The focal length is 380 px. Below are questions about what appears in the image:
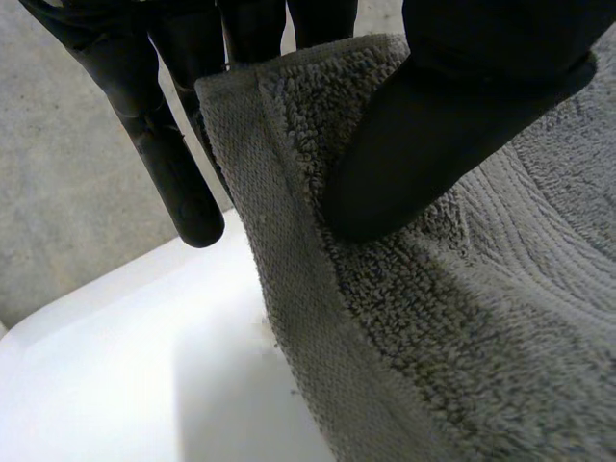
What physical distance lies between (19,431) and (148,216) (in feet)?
1.092

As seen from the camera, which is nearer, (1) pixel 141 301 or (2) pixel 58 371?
(2) pixel 58 371

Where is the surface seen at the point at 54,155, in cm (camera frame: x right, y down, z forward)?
(-32.7, -10.1, 48.1)

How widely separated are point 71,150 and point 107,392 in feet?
1.203

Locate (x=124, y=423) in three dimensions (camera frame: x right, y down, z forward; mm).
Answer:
(-104, 107, 211)

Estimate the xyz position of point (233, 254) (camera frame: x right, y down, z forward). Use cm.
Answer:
(-7.8, 2.1, 39.3)

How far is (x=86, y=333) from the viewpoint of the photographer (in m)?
0.349

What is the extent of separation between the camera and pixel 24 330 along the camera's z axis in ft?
1.450

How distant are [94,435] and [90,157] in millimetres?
395

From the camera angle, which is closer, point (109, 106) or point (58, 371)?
point (58, 371)

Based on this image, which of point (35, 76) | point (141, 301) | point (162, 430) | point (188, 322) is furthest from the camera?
point (35, 76)

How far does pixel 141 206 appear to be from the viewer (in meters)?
0.532

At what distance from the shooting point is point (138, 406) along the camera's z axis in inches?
8.64

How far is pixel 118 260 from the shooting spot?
0.534 m

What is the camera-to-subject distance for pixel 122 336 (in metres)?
0.313

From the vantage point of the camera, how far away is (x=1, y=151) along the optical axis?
0.460 m

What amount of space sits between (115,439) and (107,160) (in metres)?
0.404

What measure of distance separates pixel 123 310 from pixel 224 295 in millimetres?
127

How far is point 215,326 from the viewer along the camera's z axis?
0.270m

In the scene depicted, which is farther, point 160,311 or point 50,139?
point 50,139

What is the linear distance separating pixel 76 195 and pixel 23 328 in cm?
17.6

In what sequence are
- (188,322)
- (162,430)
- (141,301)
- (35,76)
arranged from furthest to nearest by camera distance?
(35,76) > (141,301) > (188,322) > (162,430)

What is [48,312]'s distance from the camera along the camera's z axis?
0.469 m
